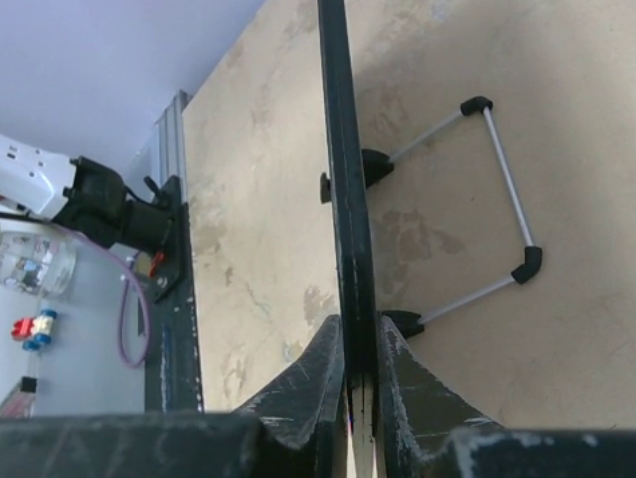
What depth would a depth sensor at the camera report for pixel (510, 176)? I need it in millimetres. Number only.
Answer:
355
What's the range from the camera to pixel (607, 85)? I need it in millimetres. Number only.
Answer:
322
At what distance from the camera does pixel (240, 320) appear? I need it in millimetres. Number only.
Answer:
560
What distance separates pixel (439, 157) from the camera? I need it in millimetres. Number only.
Answer:
415
Say which is nearer to the lens: pixel (237, 164) or pixel (47, 280).
Answer:
pixel (237, 164)
